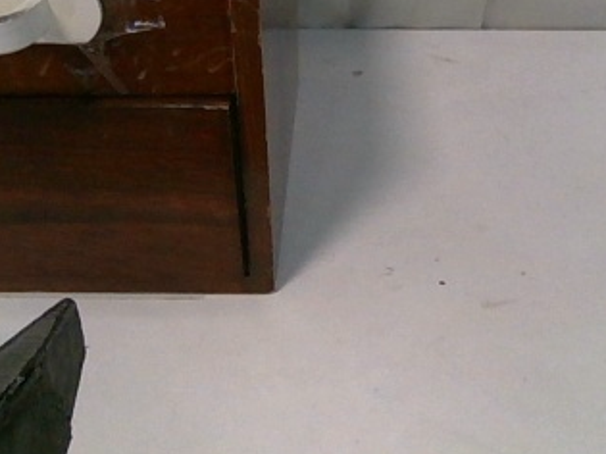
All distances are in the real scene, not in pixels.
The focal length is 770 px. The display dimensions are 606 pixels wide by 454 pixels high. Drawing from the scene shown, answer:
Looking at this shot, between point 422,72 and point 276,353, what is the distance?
1.007ft

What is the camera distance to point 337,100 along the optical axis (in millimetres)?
564

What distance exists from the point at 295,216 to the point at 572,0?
33.8 centimetres

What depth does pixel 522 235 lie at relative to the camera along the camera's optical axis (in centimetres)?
43.8

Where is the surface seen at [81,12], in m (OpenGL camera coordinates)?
(-0.089, 0.087, -0.303)

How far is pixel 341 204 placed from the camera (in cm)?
46.5

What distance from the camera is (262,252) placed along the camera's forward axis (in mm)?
383

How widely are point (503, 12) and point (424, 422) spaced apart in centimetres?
41.5

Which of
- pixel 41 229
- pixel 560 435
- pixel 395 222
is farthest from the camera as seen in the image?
pixel 395 222

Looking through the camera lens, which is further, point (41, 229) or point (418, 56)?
point (418, 56)

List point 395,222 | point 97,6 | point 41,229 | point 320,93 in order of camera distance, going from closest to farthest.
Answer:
point 97,6, point 41,229, point 395,222, point 320,93

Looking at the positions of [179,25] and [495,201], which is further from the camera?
[495,201]

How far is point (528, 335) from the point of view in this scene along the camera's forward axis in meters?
0.376

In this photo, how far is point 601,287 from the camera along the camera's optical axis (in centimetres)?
40.1

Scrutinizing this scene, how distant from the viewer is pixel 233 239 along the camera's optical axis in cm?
37.4

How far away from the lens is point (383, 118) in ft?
1.787

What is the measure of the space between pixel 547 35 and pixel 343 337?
0.389m

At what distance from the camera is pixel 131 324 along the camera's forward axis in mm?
386

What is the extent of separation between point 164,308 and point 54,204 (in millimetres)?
76

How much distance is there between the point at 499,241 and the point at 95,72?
23.9 cm

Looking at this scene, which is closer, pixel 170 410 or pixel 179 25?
pixel 179 25

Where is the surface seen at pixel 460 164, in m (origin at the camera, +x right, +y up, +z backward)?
(0.103, 0.041, -0.497)

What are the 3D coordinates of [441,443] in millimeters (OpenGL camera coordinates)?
(58, -90, -330)
